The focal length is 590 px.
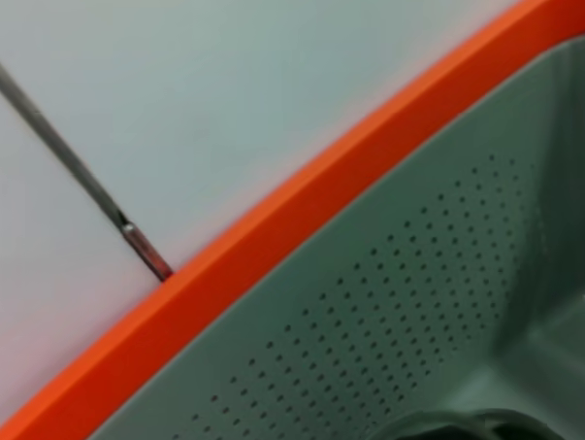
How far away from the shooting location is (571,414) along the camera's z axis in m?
0.31

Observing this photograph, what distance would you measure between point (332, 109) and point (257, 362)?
10.8 cm

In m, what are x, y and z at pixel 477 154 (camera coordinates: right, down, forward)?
(0.082, -0.029, 0.264)

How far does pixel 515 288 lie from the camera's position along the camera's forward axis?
328 millimetres

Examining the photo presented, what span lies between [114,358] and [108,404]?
0.063 ft

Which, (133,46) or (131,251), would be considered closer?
(133,46)

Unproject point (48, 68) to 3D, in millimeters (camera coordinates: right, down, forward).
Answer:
(-70, -44, 172)

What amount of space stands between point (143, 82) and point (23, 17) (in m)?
0.04

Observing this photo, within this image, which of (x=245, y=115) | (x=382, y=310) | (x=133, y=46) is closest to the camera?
(x=133, y=46)

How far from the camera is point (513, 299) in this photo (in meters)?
0.33

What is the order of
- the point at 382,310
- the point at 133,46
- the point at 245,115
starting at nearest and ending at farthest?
1. the point at 133,46
2. the point at 245,115
3. the point at 382,310

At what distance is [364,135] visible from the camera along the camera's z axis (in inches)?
8.98

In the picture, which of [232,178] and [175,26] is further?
[232,178]

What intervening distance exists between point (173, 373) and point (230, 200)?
0.227 feet

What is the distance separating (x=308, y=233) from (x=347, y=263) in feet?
0.10

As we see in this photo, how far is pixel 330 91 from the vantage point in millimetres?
221

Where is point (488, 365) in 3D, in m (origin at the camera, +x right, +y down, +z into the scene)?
(0.114, 0.085, 0.346)

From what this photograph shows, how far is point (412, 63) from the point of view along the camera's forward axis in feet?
0.77

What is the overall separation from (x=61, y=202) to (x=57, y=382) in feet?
0.21

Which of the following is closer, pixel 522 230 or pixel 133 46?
pixel 133 46

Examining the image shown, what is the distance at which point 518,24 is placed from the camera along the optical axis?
242mm

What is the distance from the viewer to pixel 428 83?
0.23 m

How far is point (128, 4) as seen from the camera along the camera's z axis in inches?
6.90
